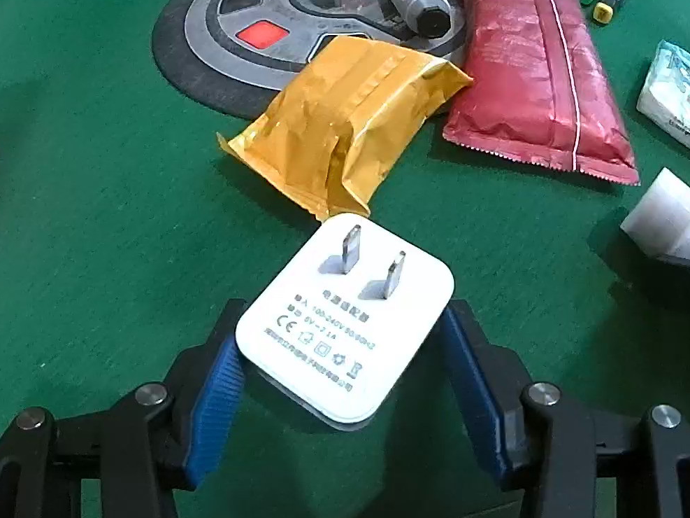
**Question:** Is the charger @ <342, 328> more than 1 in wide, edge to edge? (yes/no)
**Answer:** Yes.

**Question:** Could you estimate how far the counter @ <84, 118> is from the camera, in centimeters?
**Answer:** 18.4

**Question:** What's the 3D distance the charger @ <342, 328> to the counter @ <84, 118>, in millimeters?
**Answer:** 172

